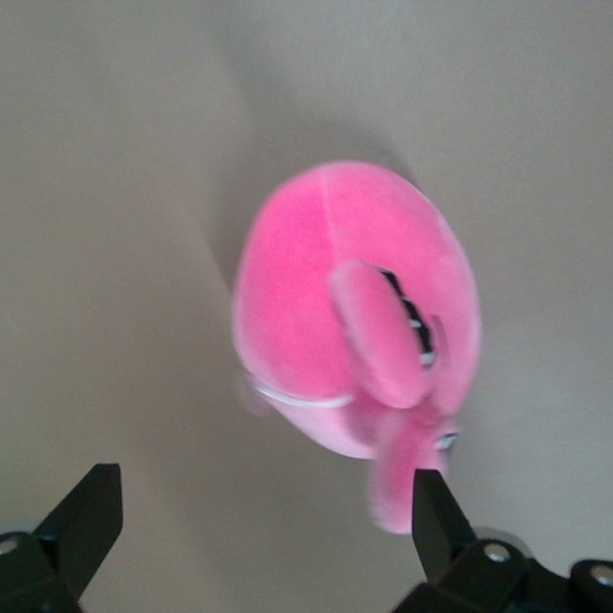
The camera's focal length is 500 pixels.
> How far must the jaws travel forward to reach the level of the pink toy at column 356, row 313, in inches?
About 1.0 inches.
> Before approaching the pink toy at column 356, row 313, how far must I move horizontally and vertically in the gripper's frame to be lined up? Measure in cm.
Go 3.2 centimeters right and 6.0 centimeters up.
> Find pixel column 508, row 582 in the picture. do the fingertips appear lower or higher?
The fingertips are higher in the picture.
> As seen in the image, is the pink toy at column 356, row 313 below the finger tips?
No.
